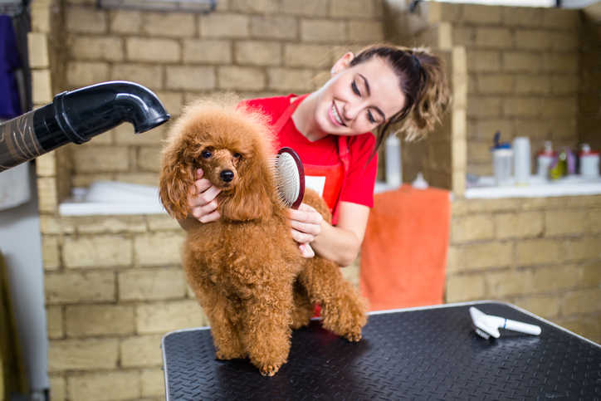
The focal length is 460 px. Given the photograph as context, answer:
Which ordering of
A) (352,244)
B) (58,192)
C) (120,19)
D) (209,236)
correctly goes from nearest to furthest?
(209,236)
(352,244)
(58,192)
(120,19)

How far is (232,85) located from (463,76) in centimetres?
130

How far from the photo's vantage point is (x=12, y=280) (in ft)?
8.16

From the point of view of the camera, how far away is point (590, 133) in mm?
2977

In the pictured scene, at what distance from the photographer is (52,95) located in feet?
6.59

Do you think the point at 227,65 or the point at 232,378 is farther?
the point at 227,65

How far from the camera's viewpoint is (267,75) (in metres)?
2.78

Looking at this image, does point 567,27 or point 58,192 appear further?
point 567,27

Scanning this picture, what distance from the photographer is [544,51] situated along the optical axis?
9.77 feet

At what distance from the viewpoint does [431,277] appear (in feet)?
7.43

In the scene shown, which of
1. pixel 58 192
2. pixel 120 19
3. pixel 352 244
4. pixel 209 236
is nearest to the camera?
pixel 209 236

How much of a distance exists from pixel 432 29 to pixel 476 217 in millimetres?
980

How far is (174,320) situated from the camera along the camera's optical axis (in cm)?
217

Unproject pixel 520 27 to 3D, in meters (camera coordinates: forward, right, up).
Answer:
(2.92, 1.39, 1.09)

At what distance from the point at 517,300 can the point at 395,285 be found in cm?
75

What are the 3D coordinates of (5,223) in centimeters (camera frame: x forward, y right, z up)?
(245, -157, -12)

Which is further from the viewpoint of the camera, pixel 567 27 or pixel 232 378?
pixel 567 27

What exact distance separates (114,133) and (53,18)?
2.13 feet

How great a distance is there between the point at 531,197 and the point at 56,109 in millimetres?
2386

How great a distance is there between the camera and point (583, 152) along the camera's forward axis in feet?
9.20

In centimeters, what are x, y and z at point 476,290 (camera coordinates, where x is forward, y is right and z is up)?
(239, 91, -46)

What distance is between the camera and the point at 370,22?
2.92m

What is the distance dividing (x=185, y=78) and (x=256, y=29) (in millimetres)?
513
